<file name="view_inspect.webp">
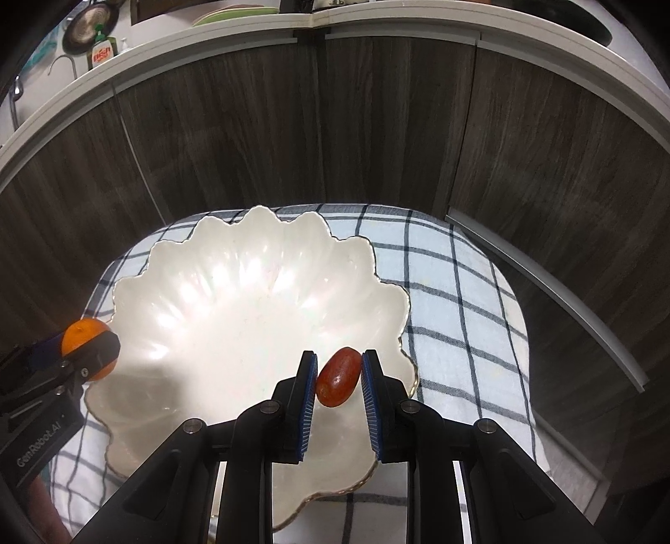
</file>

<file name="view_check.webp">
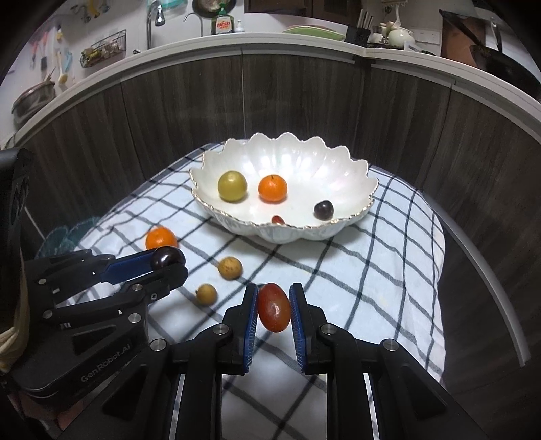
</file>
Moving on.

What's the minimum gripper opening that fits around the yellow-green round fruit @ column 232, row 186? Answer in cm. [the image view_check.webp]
4.6

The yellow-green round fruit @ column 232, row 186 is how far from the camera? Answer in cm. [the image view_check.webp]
30.7

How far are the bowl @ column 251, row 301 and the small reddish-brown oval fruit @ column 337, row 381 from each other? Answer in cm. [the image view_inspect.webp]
17.8

